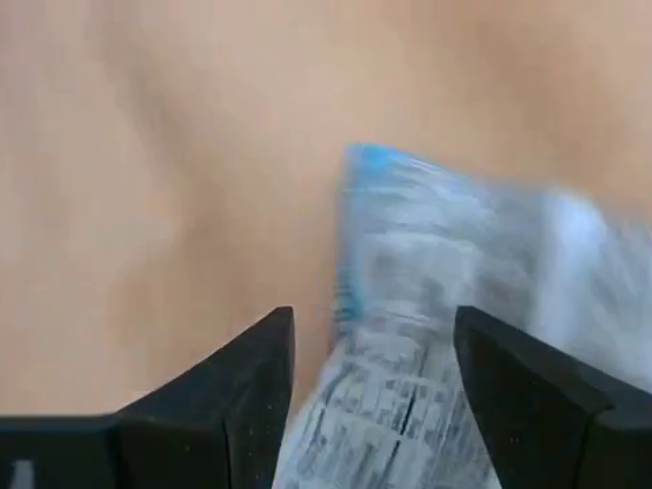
camera to the packet near (519, 272) distance pls
Measure in meters.
=> 0.135 meters.
When you look at this photo, can you tell me which of the two, point (486, 303) or point (106, 143), is positioned farther away from the camera that took it?
=> Point (106, 143).
Quick check: how far is the packet near (519, 272) from point (143, 306) in meters?
=> 0.143 meters.
In three-dimensional space, how far apart are point (554, 451) and point (486, 303) in meters?
=> 0.074 meters.
How much further from the camera does point (160, 313) appear to be than point (565, 315) in meters?
=> 0.049 meters.
How far is point (106, 143) from point (160, 313) in meters?
=> 0.078 meters.
